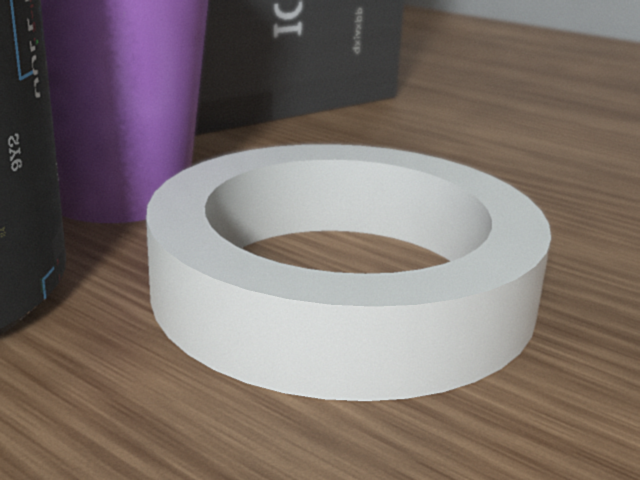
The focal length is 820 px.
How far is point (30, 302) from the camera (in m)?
0.198
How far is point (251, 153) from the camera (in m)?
0.255
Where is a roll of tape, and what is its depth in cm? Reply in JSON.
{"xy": [346, 313], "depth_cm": 17.2}
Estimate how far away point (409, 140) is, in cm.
35.1
